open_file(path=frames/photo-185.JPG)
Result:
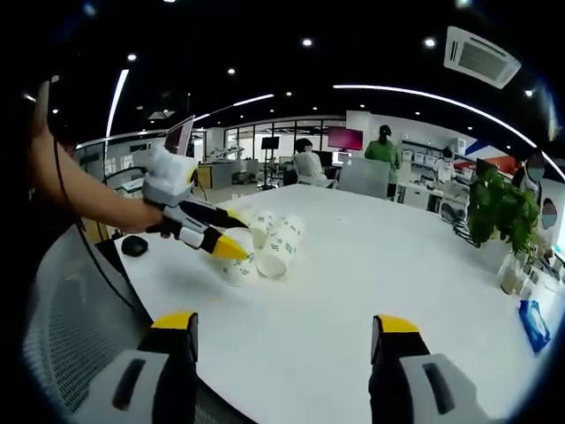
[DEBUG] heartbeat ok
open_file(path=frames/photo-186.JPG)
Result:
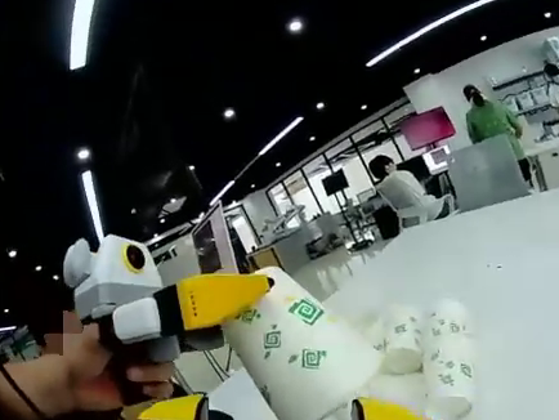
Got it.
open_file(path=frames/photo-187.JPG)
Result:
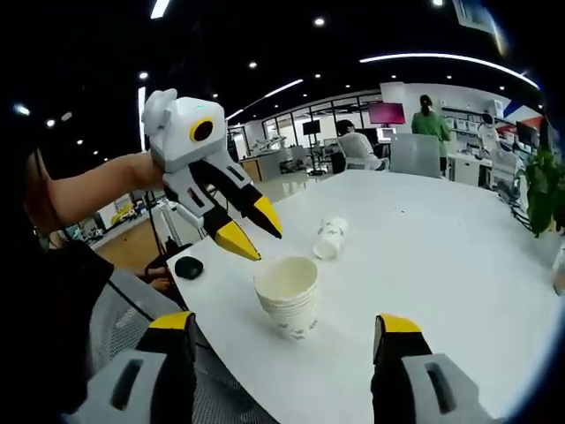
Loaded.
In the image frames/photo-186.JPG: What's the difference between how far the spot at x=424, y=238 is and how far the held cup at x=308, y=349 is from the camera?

31.4 inches

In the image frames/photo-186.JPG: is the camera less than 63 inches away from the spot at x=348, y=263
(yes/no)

no

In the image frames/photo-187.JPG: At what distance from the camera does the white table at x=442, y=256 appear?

11.4 inches

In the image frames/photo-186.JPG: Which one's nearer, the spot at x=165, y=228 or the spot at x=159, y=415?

the spot at x=159, y=415

